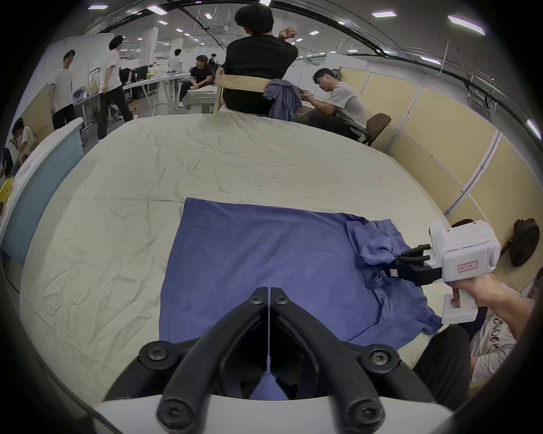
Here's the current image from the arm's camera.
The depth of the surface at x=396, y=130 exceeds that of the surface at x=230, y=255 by 1.017 m.
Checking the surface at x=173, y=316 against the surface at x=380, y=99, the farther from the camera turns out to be the surface at x=380, y=99.
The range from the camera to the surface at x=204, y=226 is 0.276 m.
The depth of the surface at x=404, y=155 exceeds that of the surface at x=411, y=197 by 0.599 m.
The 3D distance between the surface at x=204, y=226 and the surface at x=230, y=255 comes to 0.075 m.
